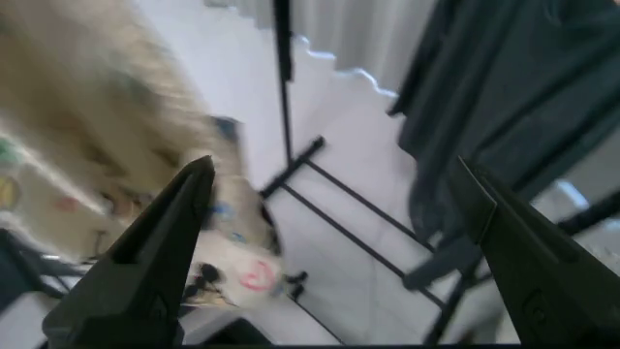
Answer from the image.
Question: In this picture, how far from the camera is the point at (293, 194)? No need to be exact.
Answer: About 47 inches

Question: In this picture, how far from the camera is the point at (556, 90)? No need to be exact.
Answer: About 13 inches

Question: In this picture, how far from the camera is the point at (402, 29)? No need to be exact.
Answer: About 47 inches

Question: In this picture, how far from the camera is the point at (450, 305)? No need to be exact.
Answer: About 38 inches

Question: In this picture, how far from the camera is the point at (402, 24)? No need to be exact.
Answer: About 47 inches

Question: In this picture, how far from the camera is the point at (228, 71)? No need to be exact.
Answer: About 60 inches

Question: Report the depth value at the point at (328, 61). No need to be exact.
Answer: About 62 inches

